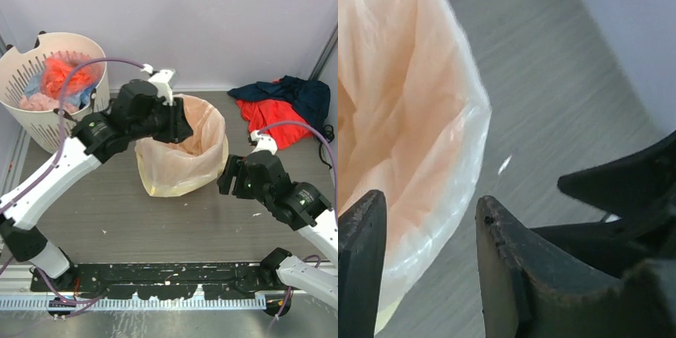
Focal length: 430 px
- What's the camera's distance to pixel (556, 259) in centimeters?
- 8.8 cm, roughly.
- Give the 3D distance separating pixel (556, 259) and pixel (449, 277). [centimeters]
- My estimate is 44.7 cm.
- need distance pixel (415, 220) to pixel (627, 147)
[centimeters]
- Roughly 52.9 cm.
